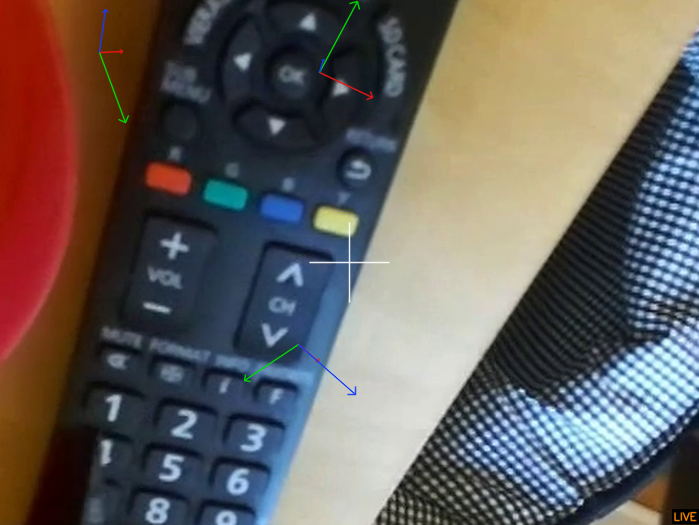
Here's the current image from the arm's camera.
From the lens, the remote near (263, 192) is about 19 centimeters away.
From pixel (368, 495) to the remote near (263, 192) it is 9 centimeters.
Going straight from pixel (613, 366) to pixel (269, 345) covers 51 centimeters.
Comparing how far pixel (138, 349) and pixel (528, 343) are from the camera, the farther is pixel (528, 343).
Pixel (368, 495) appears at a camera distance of 25 centimeters.
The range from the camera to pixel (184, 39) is 18 centimeters.
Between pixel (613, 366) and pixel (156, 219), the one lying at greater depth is pixel (613, 366).
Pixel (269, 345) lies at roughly 20 centimeters from the camera.
